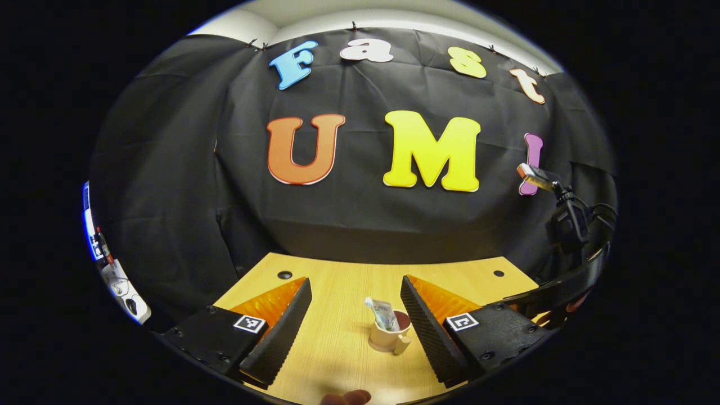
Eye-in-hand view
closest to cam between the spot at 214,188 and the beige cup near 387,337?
The beige cup near 387,337 is closer.
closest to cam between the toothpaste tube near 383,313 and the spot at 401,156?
The toothpaste tube near 383,313 is closer.
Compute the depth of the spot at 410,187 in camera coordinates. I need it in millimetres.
Roughly 561 mm from the viewpoint.
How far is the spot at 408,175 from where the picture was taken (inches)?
I'd say 21.7 in.
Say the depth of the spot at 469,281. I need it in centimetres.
Its depth is about 48.5 cm.
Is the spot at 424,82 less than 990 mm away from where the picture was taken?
yes
